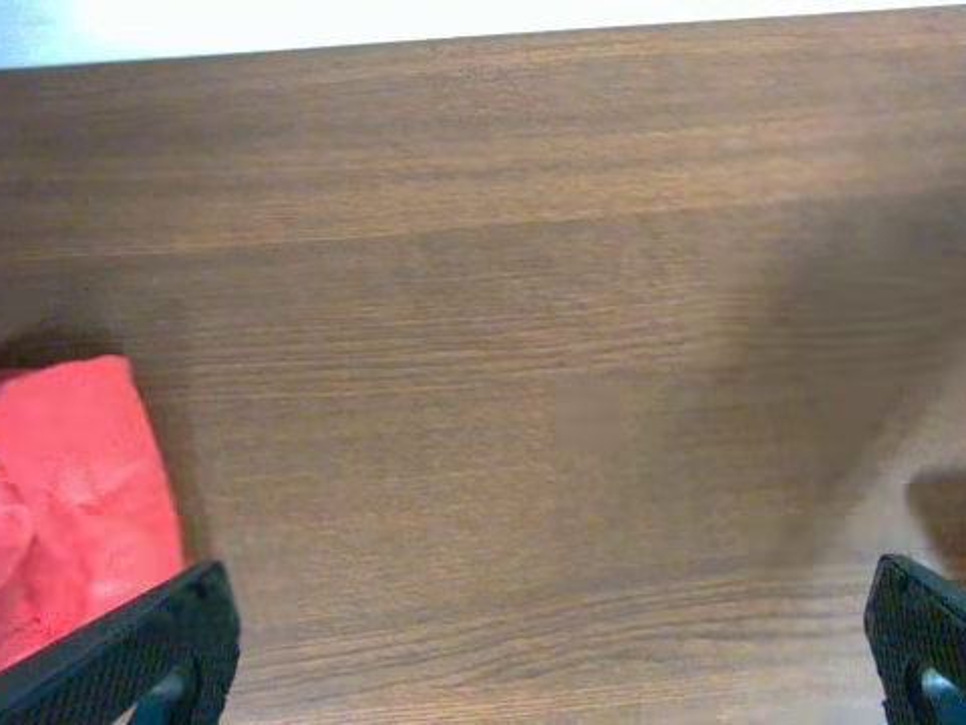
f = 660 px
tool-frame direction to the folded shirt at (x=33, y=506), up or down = down
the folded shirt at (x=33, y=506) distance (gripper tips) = 37 centimetres
